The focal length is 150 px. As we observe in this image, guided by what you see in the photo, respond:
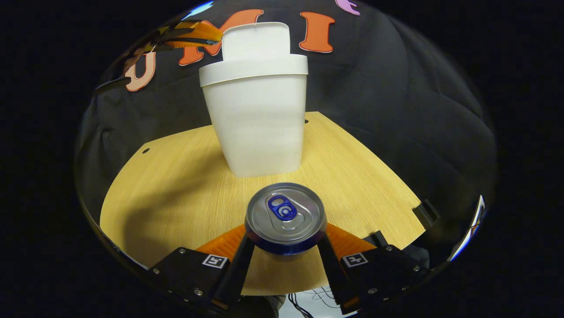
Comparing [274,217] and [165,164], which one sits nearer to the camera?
[274,217]

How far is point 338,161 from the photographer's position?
0.351 meters

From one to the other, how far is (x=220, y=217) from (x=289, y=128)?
231mm

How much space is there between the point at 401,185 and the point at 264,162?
34.6cm

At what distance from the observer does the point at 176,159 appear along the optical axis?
1.251 ft

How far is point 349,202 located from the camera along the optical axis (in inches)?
9.50

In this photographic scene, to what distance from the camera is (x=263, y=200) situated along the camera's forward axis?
10.3 cm

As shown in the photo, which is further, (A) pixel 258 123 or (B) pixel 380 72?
(B) pixel 380 72

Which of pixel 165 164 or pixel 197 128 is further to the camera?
pixel 197 128

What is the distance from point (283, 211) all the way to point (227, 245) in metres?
0.060

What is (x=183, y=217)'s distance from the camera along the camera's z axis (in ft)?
0.711

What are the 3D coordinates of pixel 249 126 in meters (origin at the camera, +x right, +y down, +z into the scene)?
(-0.056, -0.065, 0.235)

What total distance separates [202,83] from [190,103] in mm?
433

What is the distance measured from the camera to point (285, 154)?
292mm

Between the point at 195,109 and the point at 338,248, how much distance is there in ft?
2.275

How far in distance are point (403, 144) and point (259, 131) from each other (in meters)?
0.800

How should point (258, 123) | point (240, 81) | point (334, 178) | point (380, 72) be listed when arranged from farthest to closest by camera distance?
point (380, 72) > point (334, 178) > point (258, 123) > point (240, 81)

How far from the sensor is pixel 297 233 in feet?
0.281

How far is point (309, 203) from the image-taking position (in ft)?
0.331

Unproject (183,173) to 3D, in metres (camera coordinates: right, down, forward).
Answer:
(-0.281, 0.043, 0.330)

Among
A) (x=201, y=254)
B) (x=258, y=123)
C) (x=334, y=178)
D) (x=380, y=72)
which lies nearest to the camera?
(x=201, y=254)

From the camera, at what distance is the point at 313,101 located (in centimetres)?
62.2

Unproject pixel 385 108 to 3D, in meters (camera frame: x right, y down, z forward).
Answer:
(0.517, -0.290, 0.531)
